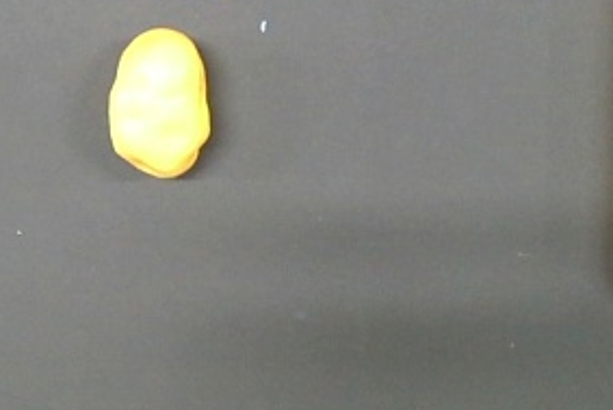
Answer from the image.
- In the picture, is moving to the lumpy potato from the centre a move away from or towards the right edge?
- Away from
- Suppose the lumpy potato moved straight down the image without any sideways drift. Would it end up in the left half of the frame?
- Yes
